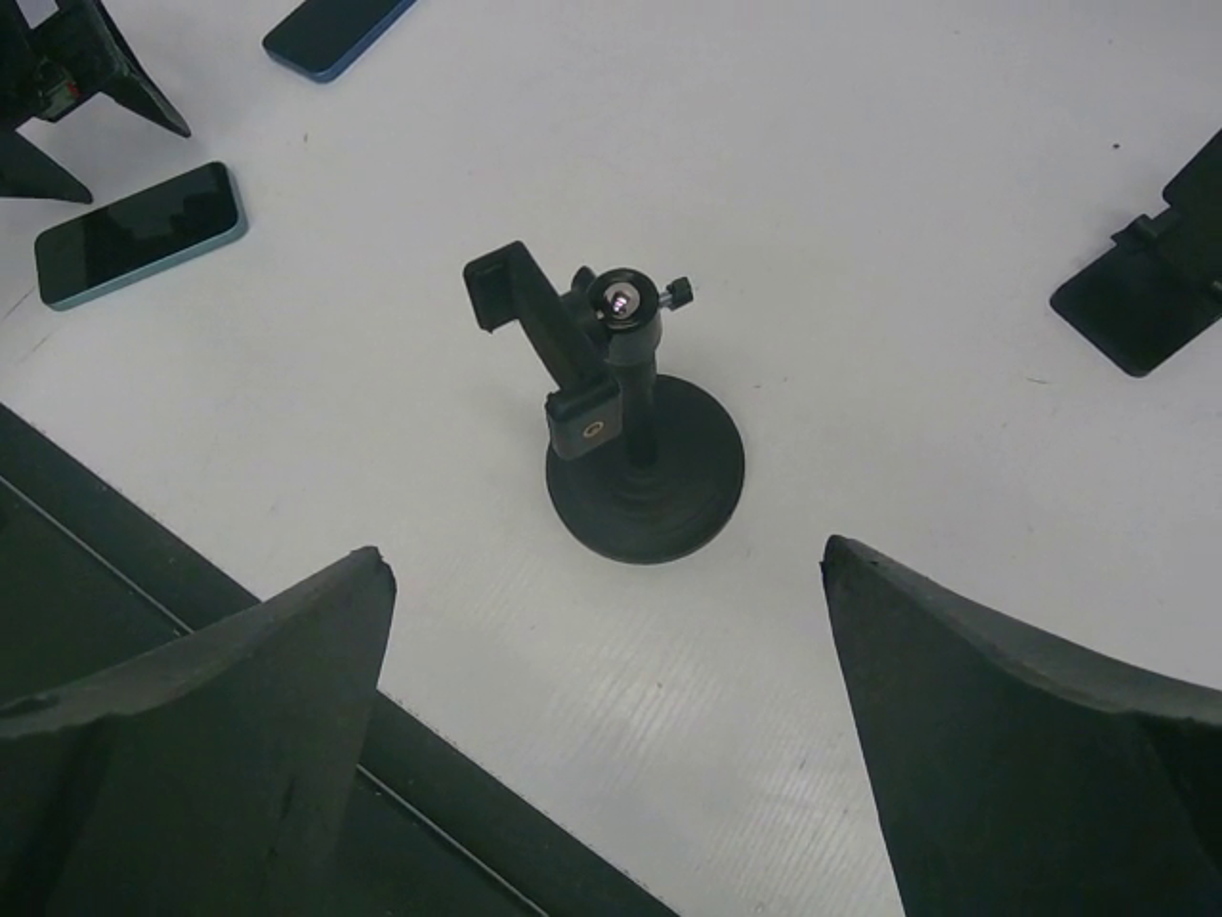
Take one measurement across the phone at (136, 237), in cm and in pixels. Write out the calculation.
Actual span: about 14.7 cm
Edge pixels: (38, 278), (238, 196)
Span in pixels = sqrt((238 - 38)^2 + (278 - 196)^2) = 216 px
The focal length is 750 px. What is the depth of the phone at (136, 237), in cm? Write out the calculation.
Distance from the camera = focal length * actual span / span in pixels = 750 * 14.7 / 216 = 51.0 cm
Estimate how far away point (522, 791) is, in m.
0.371
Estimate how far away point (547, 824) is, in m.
0.366
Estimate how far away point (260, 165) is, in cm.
53.4
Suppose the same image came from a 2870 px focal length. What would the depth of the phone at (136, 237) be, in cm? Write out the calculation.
Distance from the camera = focal length * actual span / span in pixels = 2870 * 14.7 / 216 = 195.3 cm
